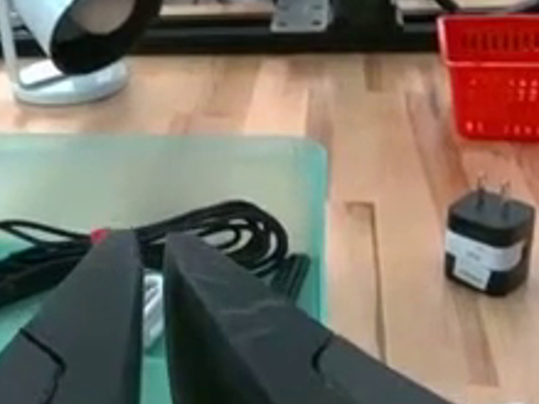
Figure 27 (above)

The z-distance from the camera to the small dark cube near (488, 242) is 0.447 m.
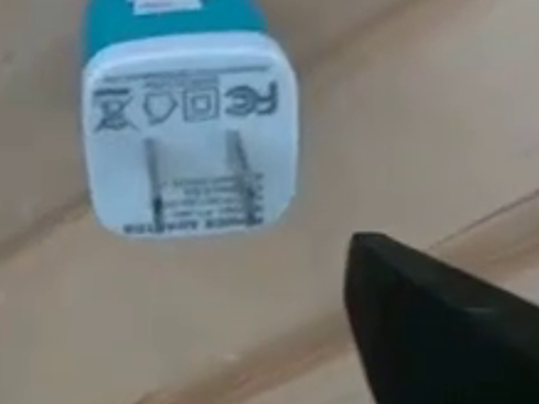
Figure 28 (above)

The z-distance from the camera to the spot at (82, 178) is 0.208 m.
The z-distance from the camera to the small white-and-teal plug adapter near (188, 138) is 0.165 m.
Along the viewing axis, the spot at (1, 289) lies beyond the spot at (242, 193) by 0.045 m.
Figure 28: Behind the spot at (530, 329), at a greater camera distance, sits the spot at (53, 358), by 0.147 m.
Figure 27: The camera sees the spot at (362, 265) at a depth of 0.492 m.
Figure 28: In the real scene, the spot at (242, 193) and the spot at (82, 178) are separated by 0.056 m, point to point.
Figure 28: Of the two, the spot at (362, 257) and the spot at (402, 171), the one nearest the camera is the spot at (362, 257).
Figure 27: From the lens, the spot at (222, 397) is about 0.079 m away.
